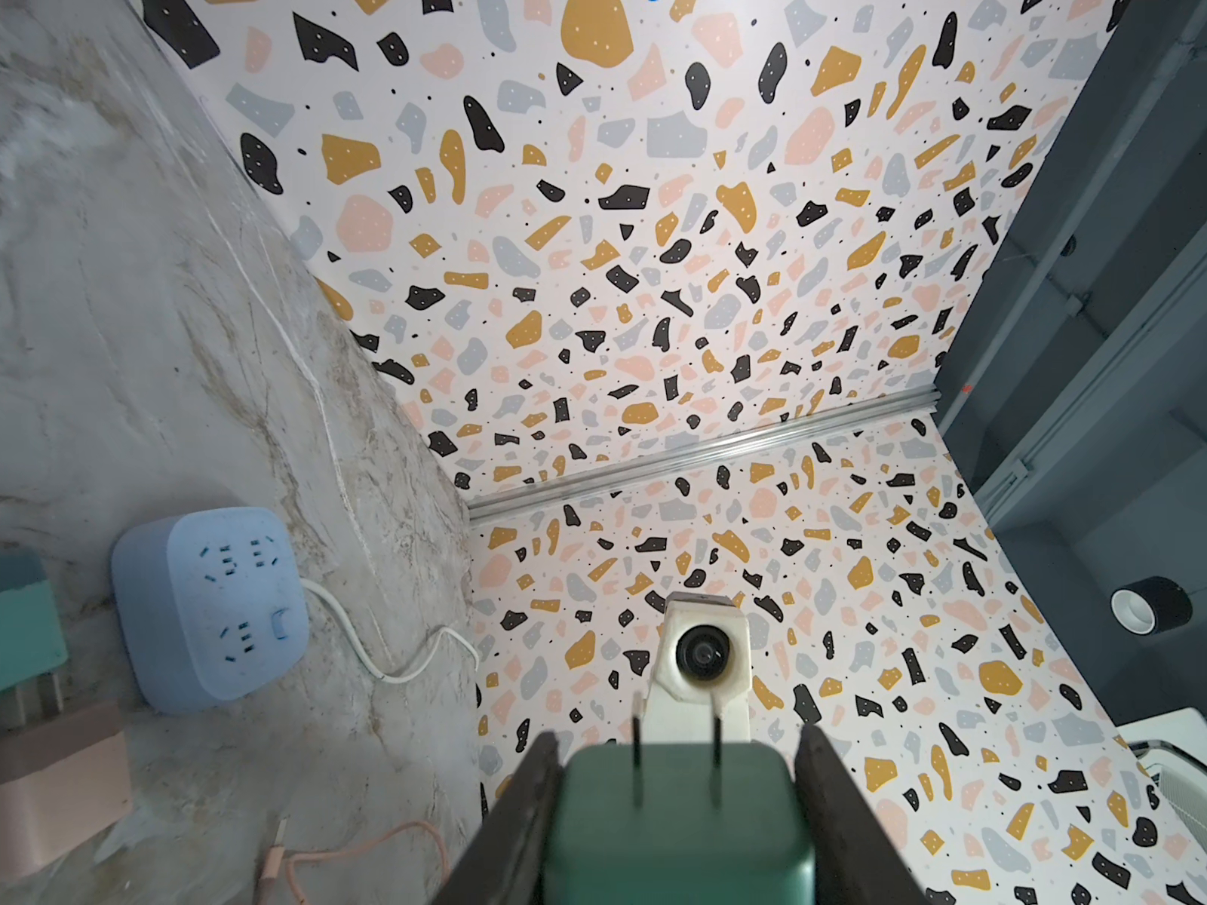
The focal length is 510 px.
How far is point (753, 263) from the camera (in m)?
0.709
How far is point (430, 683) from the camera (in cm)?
57.5
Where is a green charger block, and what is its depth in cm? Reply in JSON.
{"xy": [674, 840], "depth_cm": 7.5}
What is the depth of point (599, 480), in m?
0.959
